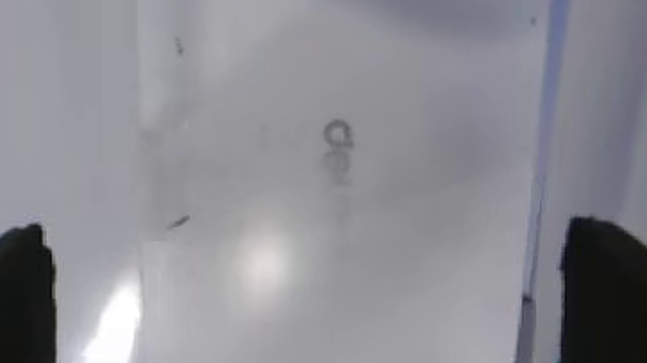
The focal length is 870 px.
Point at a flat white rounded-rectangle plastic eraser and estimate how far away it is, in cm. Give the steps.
Pixel: (345, 109)
Opposite edges: (142, 124), (537, 124)
Span in pixels = 537 - 142 = 395 px
True span ≈ 5.9 cm
Distance = focal length * true span / span in pixels = 870 * 5.9 / 395 = 13.0 cm
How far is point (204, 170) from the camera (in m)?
0.133
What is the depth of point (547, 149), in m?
0.179
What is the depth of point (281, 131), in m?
0.132
